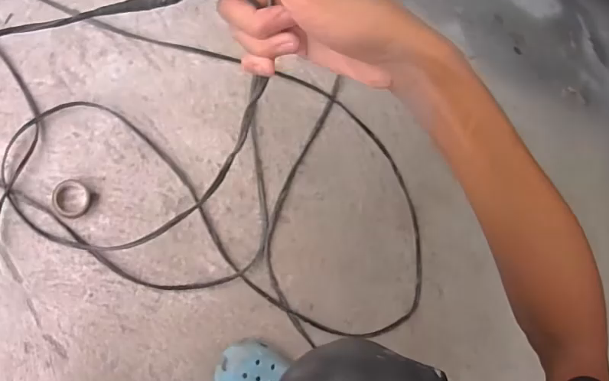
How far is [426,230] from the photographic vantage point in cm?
78.6

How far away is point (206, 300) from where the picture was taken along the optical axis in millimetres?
619

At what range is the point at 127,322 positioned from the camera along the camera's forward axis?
57.3 cm

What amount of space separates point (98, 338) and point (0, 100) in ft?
1.231

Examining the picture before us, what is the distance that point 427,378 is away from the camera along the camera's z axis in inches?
8.94

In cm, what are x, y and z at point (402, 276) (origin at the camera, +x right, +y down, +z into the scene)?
(16.4, 13.2, 75.2)

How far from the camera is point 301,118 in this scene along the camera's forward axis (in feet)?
2.447

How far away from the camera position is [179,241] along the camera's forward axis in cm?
62.7

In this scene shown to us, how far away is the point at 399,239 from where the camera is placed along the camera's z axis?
2.514 ft

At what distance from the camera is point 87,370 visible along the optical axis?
0.535 metres

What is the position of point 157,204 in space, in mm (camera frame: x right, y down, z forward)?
(-202, 18, 630)

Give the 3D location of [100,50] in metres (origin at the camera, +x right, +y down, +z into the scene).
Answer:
(-0.296, -0.222, 0.651)

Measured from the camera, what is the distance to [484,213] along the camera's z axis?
31.2 cm

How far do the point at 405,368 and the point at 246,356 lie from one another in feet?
1.268
